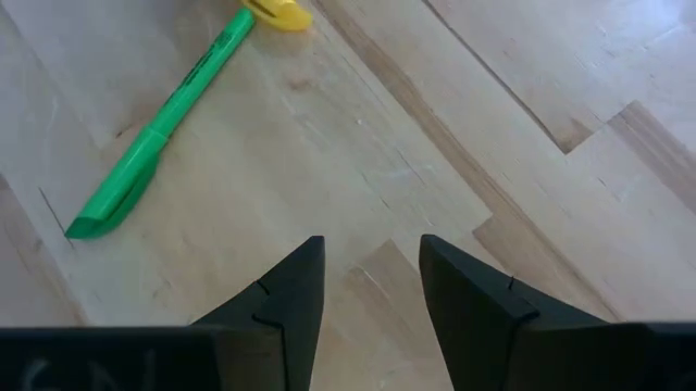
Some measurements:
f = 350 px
Camera distance of point 81,28? Roughly is fine. 189 millimeters
Camera distance of point 359,294? Roughly is fine. 160 millimeters
Camera distance of point 215,242? Roughly is fine. 168 millimeters
Camera distance of point 539,67? Roughly is fine. 170 millimeters
